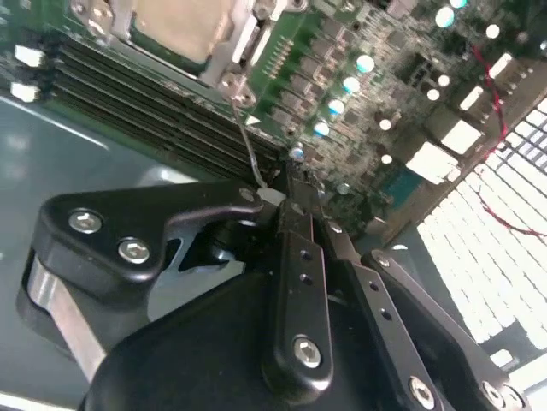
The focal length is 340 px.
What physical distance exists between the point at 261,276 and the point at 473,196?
0.431 feet

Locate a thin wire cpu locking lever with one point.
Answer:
(249, 141)

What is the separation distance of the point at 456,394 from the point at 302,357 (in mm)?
45

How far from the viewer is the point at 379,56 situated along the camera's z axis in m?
0.18

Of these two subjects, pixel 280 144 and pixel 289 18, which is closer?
pixel 289 18

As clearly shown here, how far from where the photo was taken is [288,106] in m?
0.19

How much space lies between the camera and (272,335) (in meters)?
0.06

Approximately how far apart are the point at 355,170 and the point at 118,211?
0.545ft

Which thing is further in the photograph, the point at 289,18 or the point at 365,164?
the point at 365,164

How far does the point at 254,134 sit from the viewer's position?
20.4 cm

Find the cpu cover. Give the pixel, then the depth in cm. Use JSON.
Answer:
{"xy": [230, 51], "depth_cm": 17.3}

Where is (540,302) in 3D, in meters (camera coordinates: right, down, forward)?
(0.096, 0.035, 0.119)

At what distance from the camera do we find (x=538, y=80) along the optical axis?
158 mm

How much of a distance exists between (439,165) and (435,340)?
0.12 metres

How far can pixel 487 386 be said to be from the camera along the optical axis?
7.7 cm

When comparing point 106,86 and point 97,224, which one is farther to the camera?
point 106,86

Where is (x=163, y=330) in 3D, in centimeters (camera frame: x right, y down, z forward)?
(-2.0, 2.3, 6.2)

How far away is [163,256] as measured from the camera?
0.07 meters

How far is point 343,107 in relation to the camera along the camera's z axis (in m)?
0.19
